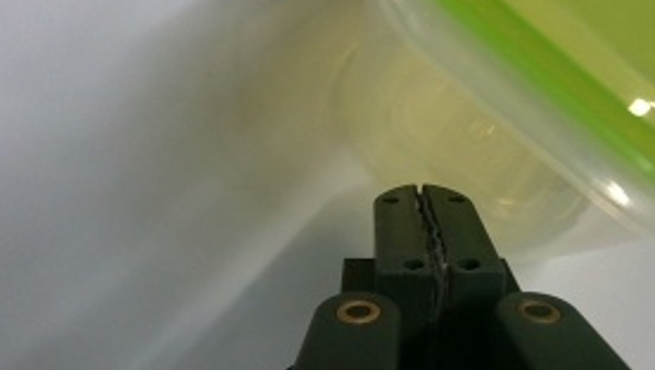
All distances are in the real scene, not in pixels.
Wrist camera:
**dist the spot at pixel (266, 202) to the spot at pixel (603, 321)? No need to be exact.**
around 3 inches

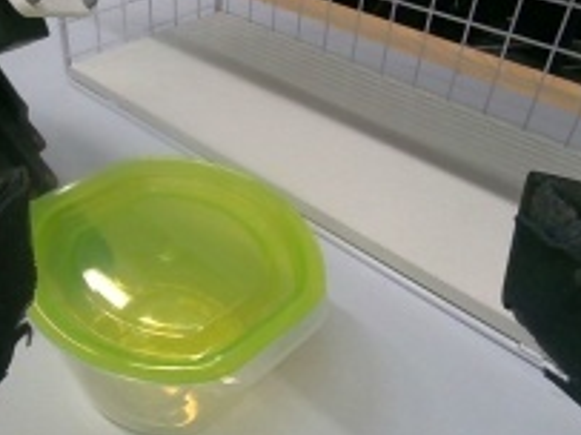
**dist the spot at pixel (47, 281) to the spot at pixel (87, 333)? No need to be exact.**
around 1 inch

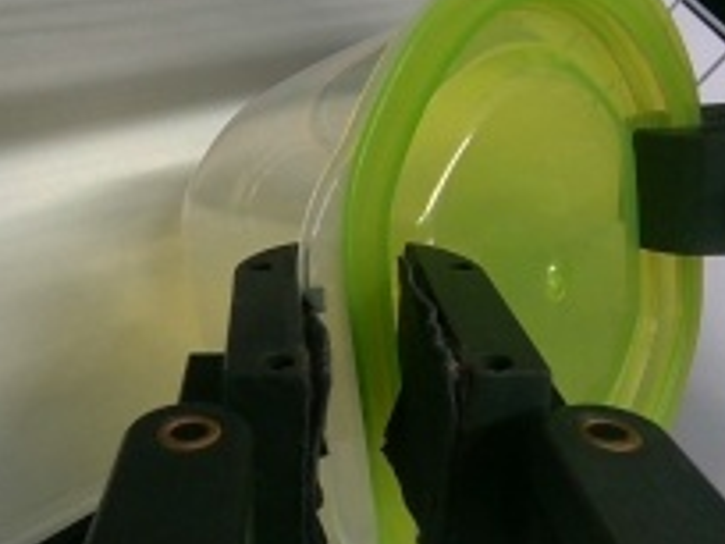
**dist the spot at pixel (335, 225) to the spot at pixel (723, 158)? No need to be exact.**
around 3 inches

